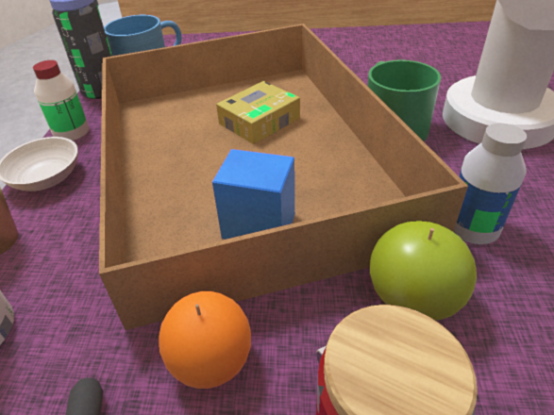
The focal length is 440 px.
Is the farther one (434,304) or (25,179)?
(25,179)

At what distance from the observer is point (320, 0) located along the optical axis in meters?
0.850

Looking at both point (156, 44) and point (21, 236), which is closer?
point (21, 236)

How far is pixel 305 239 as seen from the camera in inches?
14.09

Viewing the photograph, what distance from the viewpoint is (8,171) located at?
0.508 meters

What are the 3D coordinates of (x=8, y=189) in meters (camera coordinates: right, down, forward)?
(-0.323, -0.022, 0.510)

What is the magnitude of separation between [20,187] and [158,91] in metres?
0.257

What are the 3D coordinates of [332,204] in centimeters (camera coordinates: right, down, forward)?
(5.8, -0.4, 46.8)

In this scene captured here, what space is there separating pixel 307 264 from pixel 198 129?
28.6 centimetres

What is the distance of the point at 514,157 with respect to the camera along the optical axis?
14.59 inches

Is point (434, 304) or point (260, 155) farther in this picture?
point (260, 155)

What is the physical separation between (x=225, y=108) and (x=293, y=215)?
0.638ft

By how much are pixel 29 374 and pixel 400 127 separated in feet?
1.299

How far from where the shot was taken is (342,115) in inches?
23.06

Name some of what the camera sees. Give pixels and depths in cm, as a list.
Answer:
- jar (82,37): 59.3 cm
- box (259,111): 54.9 cm
- plug (82,414): 29.7 cm
- bowl (38,163): 53.5 cm

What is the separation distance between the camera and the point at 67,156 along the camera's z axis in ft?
1.756

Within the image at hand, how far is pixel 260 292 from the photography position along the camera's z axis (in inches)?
15.27

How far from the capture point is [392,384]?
8.81 inches
